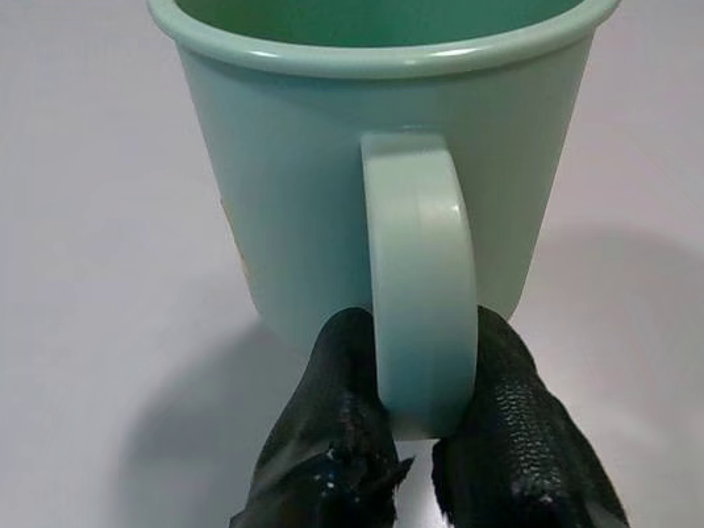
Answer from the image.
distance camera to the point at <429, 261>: 6.2 centimeters
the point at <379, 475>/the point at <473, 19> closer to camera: the point at <379, 475>
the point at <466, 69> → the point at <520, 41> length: 0.9 centimeters
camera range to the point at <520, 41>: 7.3 centimeters
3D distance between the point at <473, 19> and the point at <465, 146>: 7.1 centimeters
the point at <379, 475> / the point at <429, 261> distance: 2.6 centimeters
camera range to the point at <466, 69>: 7.2 centimeters
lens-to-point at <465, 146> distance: 8.2 centimeters
